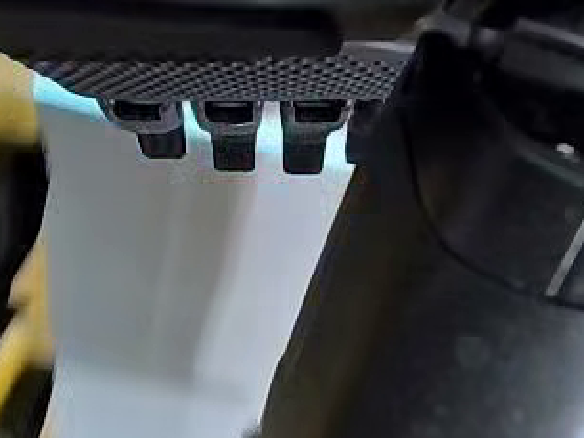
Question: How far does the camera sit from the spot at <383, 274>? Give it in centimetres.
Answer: 6.2cm

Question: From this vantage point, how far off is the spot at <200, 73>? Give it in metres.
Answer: 0.102m

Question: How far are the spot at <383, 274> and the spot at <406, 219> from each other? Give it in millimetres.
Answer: 7mm

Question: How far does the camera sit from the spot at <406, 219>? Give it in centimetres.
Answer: 5.9cm

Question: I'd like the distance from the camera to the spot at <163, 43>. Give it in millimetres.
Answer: 61mm

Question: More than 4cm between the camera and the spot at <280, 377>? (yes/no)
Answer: Yes

